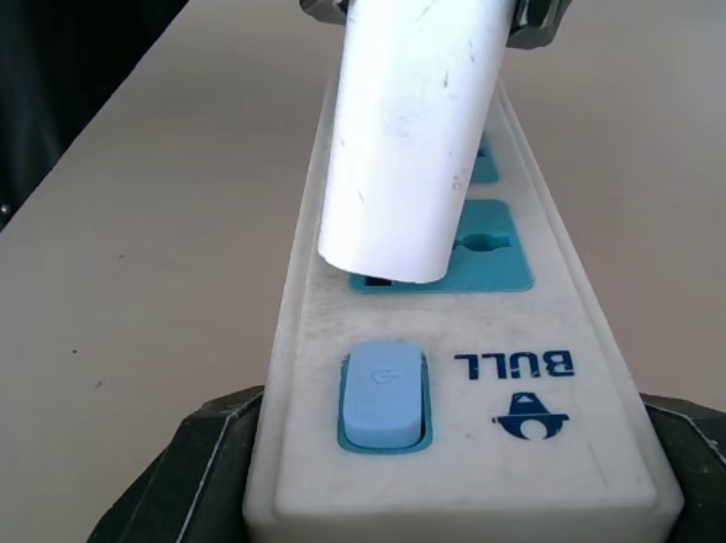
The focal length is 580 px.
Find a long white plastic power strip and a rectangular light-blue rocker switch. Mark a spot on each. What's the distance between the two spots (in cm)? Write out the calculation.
Long white plastic power strip: at (455, 438), depth ≈ 7.6 cm
Rectangular light-blue rocker switch: at (380, 396), depth ≈ 7.7 cm
Offset in the image plane ≈ 1.1 cm
Depth offset = 7.7 − 7.6 = 0.1 cm
Total distance = √(offset in the image plane² + depth offset²) = √(1.1² + 0.1²) = 1.1 cm
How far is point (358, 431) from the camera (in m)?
0.074
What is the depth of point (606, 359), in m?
0.086
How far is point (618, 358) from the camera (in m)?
0.086
